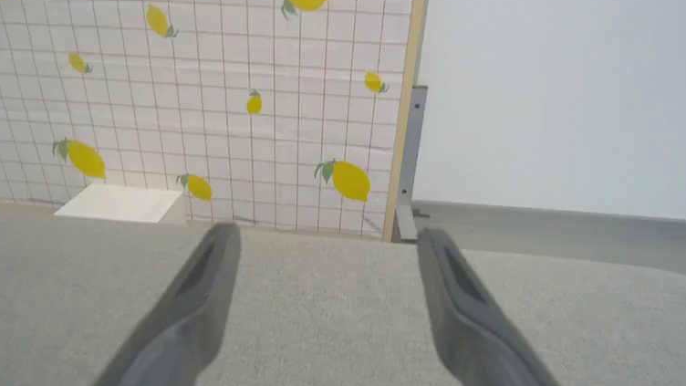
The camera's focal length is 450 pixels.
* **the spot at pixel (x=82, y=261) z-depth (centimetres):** 37.3
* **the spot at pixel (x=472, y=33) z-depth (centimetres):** 91.3
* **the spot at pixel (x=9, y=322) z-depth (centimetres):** 30.2
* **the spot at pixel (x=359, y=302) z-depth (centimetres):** 36.1
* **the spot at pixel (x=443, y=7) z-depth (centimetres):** 89.5
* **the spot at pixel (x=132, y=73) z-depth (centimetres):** 81.3
